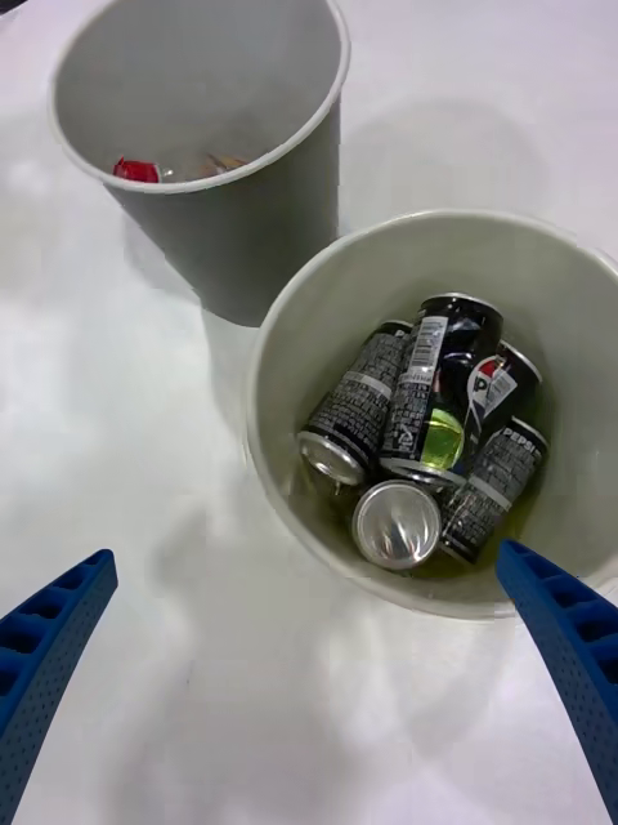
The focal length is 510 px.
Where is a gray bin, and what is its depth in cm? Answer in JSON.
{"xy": [246, 259], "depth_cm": 39.9}
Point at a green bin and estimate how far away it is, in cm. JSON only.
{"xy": [276, 388], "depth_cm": 28.5}
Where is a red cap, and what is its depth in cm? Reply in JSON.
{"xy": [135, 169], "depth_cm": 39.5}
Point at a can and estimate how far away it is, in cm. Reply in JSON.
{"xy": [437, 388], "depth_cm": 28.0}
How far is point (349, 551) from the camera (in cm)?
27.2
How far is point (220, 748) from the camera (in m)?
0.403
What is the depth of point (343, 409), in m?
0.310
